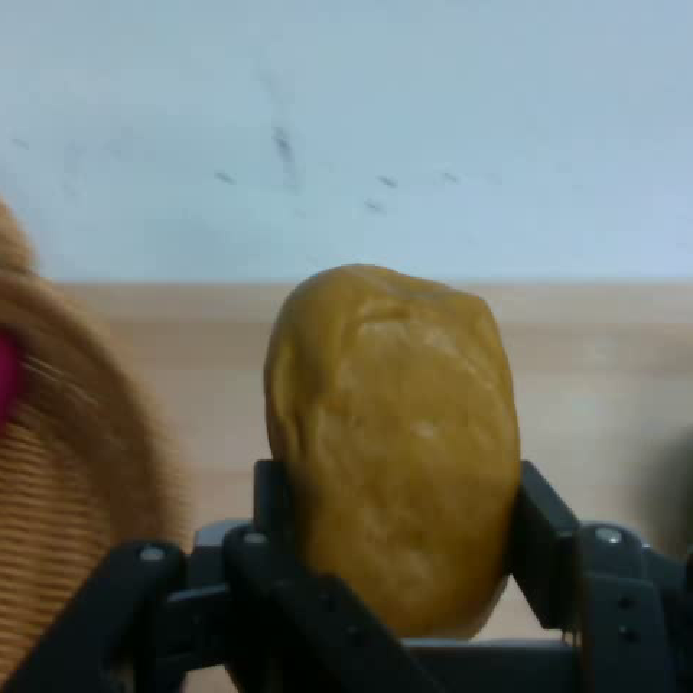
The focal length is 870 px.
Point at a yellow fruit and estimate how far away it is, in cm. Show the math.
Position in the image: (394, 422)
Edge pixels: (273, 451), (519, 451)
Apparent size = 519 - 273 = 246 px
Actual size ≈ 4.5 cm
Depth = focal length · actual size / apparent size = 870 · 4.5 / 246 = 15.9 cm
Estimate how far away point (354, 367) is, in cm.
15.9
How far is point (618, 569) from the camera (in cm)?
12.1
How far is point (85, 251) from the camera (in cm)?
44.2
